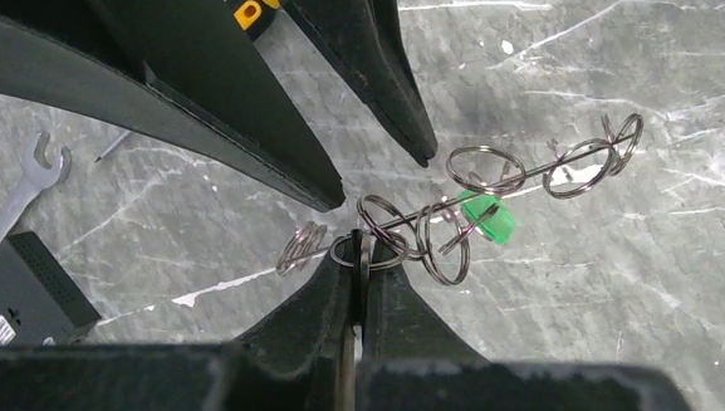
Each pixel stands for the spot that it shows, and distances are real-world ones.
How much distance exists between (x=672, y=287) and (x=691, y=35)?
5.48 inches

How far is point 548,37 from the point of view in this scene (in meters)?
0.30

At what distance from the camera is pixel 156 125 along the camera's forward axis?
10.5 centimetres

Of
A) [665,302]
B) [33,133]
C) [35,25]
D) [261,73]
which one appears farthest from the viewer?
[33,133]

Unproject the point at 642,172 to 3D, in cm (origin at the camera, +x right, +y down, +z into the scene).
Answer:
(15.8, -1.8, 29.6)

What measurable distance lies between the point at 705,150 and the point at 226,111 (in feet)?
0.90

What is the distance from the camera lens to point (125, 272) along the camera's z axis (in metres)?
0.45

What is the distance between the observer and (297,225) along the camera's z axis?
1.258 feet

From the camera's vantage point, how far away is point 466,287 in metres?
0.34

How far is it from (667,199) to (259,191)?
0.26 meters

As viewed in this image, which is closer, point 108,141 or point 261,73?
point 261,73

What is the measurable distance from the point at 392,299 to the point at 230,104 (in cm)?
5.4

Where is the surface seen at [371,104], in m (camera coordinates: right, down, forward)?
(0.002, -0.022, 0.118)

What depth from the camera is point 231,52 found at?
0.13 metres

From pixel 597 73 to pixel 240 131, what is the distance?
0.820ft

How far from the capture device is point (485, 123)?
0.32m

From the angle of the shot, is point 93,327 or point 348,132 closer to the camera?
point 348,132

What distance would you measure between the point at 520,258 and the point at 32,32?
29.3 centimetres

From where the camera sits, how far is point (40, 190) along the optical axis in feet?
1.51

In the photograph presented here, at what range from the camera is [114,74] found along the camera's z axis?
9.2 centimetres

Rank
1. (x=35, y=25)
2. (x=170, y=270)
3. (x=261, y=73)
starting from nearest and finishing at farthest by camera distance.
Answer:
(x=35, y=25) → (x=261, y=73) → (x=170, y=270)

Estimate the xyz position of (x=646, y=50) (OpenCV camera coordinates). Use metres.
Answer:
(0.157, -0.085, 0.287)

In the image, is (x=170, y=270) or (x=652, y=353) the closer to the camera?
(x=652, y=353)
